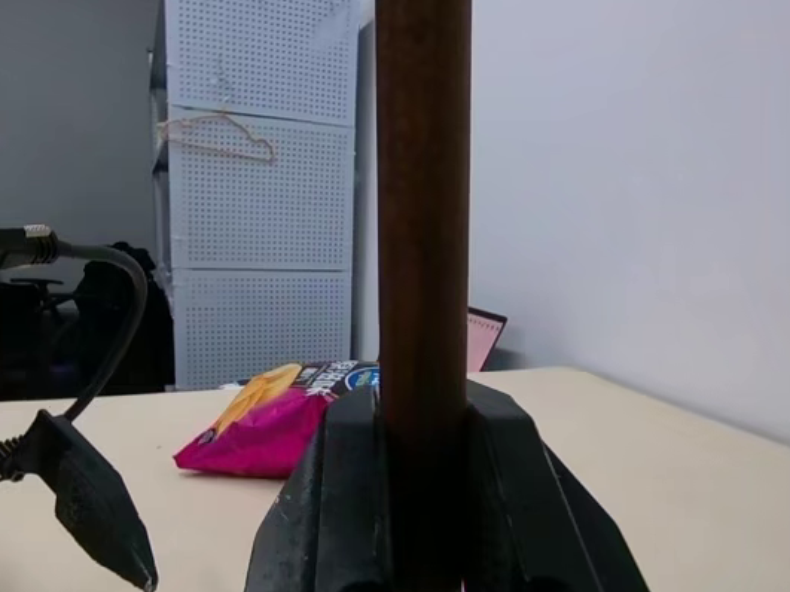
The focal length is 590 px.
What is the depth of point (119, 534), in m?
0.176
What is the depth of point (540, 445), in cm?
7.4
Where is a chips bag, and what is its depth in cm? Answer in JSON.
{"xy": [259, 438], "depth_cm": 46.6}
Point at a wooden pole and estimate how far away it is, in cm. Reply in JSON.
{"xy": [424, 27], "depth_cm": 6.7}
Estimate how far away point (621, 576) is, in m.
0.060
